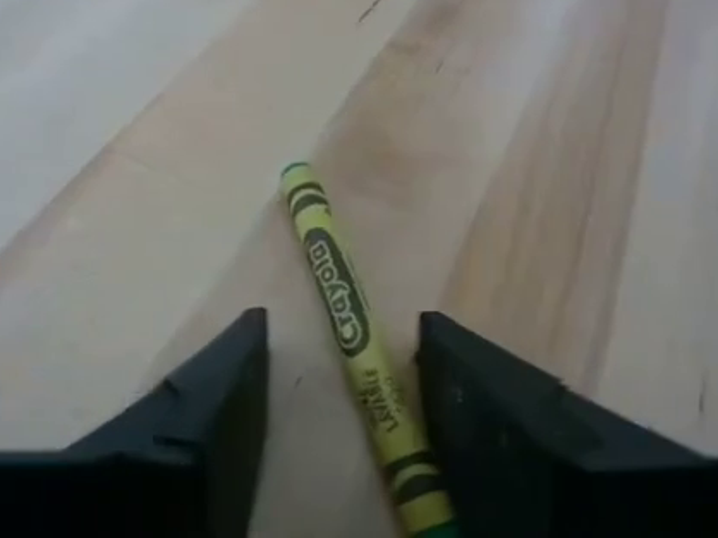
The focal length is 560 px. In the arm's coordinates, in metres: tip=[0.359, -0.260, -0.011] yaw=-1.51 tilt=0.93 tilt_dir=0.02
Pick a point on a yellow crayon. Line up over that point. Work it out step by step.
Yellow crayon: at (359, 348)
Where the gripper would land: (346, 337)
Error right in the image ≈ 0.001 m
Error up in the image ≈ -0.005 m
Image right, in the arm's axes = (cos(yaw), sin(yaw)) = (cos(-1.51), sin(-1.51)) = (0.061, -0.998)
Image up, in the arm's axes = (-sin(yaw), cos(yaw)) = (0.998, 0.061)
Move = error right × image right + error up × image up = 0.001 × (0.061, -0.998) + (-0.005) × (0.998, 0.061) = (-0.005, -0.001) m
Goal = tip + move = (0.359, -0.260) + (-0.005, -0.001) = (0.354, -0.261) m
Length of the move = √((-0.005)² + (-0.001)²) = 0.005 m
Lined up before moving (within 0.02 m)? 0.005 < 0.02, so yes
